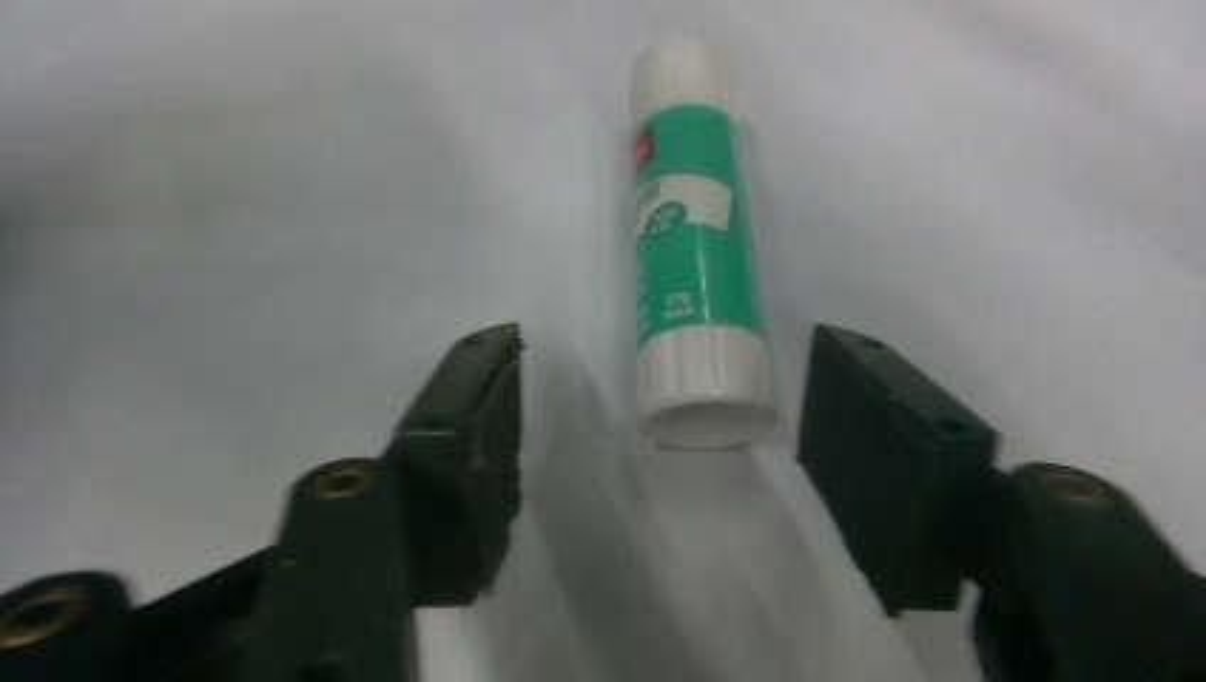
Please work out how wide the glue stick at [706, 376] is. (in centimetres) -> Just about 2 cm.
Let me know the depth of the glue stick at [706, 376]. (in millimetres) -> It's roughly 105 mm from the lens.
